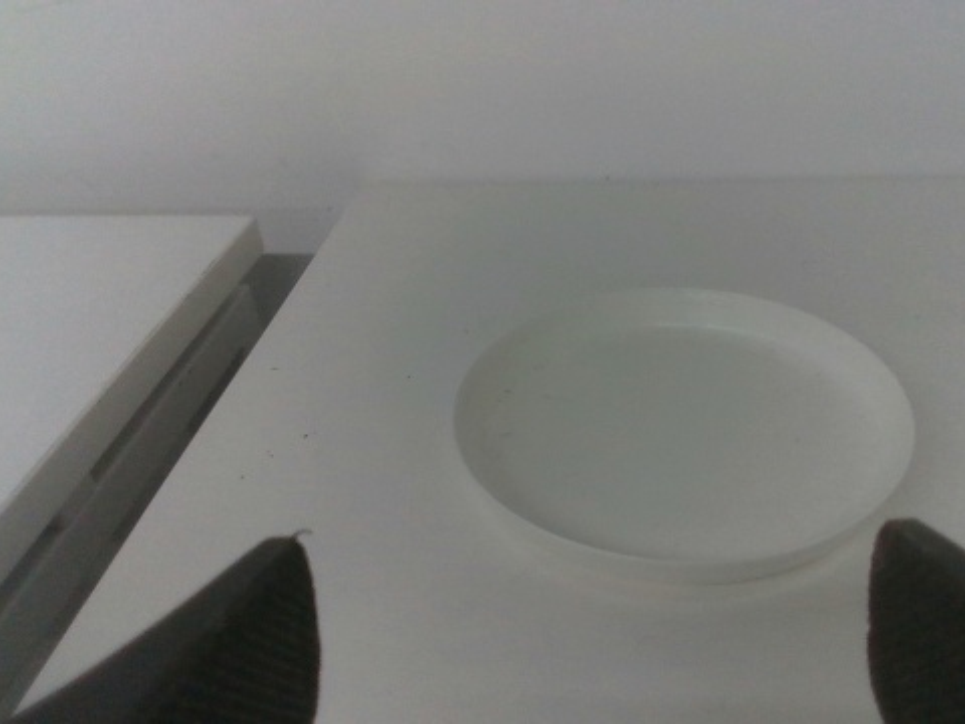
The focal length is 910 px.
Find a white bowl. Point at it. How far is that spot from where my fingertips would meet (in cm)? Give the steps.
Where the fingertips would meet: pixel (592, 599), depth ≈ 11.9 cm
White bowl: pixel (684, 435), depth ≈ 38.3 cm
Forward = object depth - fingertip depth = 38.3 - 11.9 = 26.4 cm
Right of the fingertips ≈ 4.8 cm
Down from the fingertips ≈ 0.0 cm
Straight-line distance = √(forward² + right² + down²) = √(26.4² + 4.8² + 0.0²) = 26.8 cm
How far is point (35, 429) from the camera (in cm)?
40.3
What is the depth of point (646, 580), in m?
0.315
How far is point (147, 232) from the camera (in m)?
0.576
